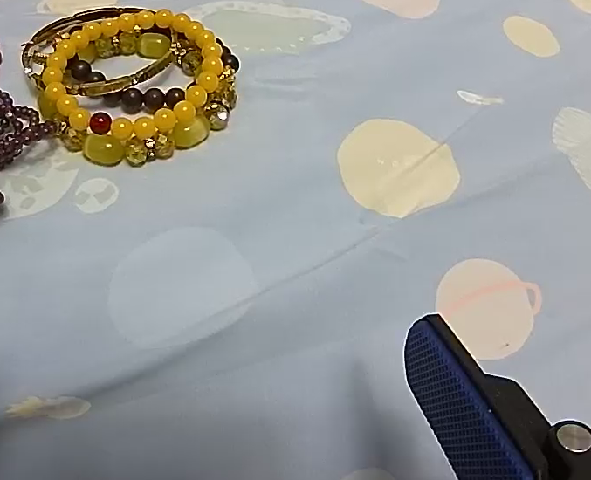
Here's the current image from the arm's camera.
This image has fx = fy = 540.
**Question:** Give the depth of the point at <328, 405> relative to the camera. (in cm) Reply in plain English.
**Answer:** The point at <328, 405> has a depth from the camera of 14 centimeters.

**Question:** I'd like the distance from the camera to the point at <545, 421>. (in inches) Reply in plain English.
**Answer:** Looking through the camera, the point at <545, 421> is about 3 inches away.

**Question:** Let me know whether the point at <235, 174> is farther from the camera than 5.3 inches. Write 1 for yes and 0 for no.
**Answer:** 1

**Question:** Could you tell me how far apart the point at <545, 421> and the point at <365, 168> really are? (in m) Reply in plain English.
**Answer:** The point at <545, 421> and the point at <365, 168> sit about 0.12 meters from each other.

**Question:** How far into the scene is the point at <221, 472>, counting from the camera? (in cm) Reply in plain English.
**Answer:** The point at <221, 472> sits 13 centimeters from the camera.

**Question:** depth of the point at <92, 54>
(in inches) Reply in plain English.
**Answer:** The estimated depth of the point at <92, 54> from the camera is 8 inches.

